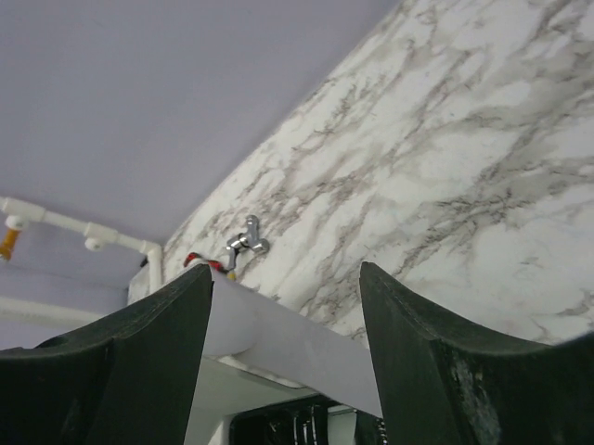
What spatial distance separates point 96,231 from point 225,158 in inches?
13.19

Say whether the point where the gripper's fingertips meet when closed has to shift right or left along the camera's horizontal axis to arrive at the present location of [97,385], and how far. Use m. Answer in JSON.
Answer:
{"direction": "left", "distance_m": 0.030}

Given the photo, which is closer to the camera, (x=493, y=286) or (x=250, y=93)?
(x=493, y=286)

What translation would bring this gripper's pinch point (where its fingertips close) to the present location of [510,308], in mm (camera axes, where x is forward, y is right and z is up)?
(168, 191, -54)

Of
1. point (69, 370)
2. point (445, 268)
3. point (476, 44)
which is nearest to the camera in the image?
point (69, 370)

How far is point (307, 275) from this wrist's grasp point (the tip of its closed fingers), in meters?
0.36

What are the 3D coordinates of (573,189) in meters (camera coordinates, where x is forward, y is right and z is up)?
(0.312, 0.237, 0.030)

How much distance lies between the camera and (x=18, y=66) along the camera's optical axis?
54.1 cm

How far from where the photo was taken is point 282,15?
0.56 meters

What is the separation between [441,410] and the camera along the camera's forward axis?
0.07 metres

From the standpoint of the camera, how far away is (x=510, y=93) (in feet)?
1.26

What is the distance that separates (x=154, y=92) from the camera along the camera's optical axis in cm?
61.6

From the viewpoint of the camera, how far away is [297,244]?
0.55m

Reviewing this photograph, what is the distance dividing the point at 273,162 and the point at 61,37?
0.37m

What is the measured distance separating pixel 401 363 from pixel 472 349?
33 millimetres

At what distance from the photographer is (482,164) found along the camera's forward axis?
0.38 meters

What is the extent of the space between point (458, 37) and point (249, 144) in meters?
0.42

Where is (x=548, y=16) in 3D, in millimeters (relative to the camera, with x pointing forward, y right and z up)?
(381, 263, 221)

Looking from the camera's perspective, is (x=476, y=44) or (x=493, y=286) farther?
(x=476, y=44)

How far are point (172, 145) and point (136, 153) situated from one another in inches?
2.76

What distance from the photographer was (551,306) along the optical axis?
0.29 metres

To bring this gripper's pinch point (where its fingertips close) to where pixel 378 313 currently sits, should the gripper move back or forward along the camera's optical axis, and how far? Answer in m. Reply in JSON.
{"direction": "back", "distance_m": 0.033}

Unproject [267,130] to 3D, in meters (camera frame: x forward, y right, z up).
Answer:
(0.715, -0.062, 0.185)

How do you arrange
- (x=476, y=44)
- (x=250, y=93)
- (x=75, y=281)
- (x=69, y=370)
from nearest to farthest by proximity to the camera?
(x=69, y=370) → (x=476, y=44) → (x=250, y=93) → (x=75, y=281)

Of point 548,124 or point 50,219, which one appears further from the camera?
point 50,219

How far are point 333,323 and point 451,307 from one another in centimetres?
14.9

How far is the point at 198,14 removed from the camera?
1.759 ft
